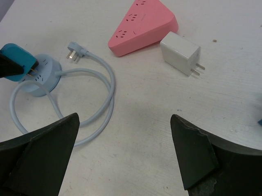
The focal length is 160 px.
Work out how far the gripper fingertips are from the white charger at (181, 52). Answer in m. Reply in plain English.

The gap from the gripper tips to the white charger at (181, 52) is around 0.145 m.

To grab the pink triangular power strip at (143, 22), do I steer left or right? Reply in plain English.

To center on the pink triangular power strip at (143, 22), the arm must translate right.

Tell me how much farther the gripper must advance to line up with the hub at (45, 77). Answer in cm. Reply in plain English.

The approach-axis offset between the TCP and the hub at (45, 77) is 17.7 cm.

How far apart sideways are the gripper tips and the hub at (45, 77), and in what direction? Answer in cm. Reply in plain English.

The TCP must translate sideways to align with the hub at (45, 77), by 18.2 cm left.

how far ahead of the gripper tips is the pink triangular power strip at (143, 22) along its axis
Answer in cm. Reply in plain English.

Measured along the approach axis, the fingertips are short of the pink triangular power strip at (143, 22) by 21.6 cm.

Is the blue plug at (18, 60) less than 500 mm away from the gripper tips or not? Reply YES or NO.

YES.

